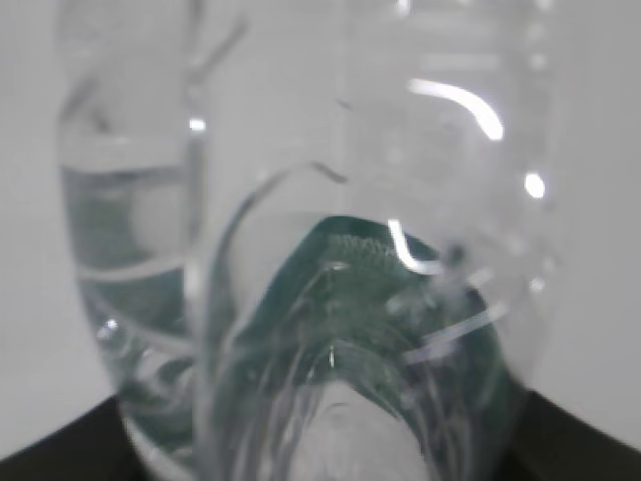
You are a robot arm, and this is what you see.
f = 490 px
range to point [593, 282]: 12.4 in
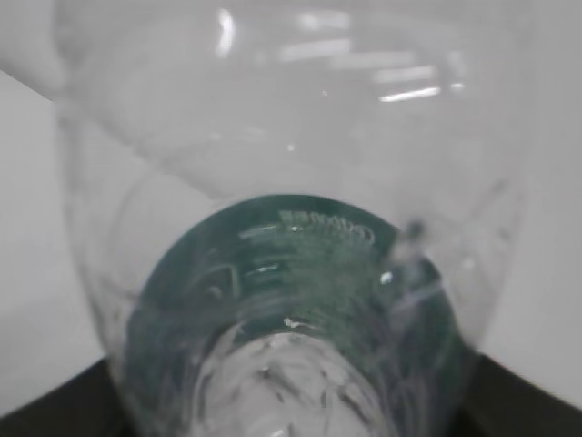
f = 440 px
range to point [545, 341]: 18.1 in
